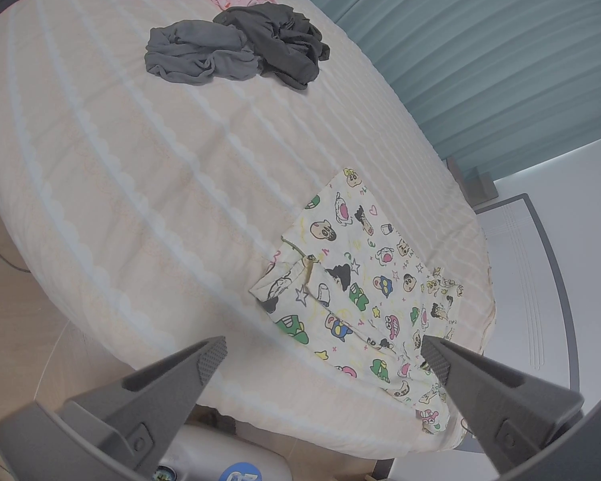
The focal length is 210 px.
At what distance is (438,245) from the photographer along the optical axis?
23.60 inches

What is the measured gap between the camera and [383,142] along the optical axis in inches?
22.92

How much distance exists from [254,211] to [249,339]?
15.4 cm

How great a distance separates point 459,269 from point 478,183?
3.702 ft

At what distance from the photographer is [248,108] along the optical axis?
30.4 cm

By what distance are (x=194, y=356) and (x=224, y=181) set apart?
222mm

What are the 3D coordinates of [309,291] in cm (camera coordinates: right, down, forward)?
(1.1, 6.3, 25.3)

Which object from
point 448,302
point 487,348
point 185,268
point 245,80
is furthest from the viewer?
point 487,348

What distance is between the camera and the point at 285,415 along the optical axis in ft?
0.691

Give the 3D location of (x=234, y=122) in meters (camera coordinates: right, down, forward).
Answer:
(-0.102, -0.174, 0.280)

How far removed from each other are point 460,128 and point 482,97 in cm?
28.4

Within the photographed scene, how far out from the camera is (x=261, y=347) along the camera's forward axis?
8.61 inches

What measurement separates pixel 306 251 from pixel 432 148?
123.0cm

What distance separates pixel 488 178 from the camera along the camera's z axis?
1.216 metres

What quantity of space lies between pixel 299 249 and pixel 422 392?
38.7 centimetres

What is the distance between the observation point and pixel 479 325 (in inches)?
20.89

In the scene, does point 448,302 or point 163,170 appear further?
point 448,302

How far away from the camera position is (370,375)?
0.283 m

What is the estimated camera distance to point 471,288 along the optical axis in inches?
22.35

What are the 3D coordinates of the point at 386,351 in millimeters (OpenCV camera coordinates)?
(147, 196, 318)

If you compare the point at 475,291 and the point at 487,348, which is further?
the point at 487,348

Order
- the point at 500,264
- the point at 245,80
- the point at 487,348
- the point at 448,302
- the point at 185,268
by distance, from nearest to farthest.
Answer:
the point at 185,268 < the point at 245,80 < the point at 448,302 < the point at 487,348 < the point at 500,264

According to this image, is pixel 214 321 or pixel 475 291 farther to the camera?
pixel 475 291
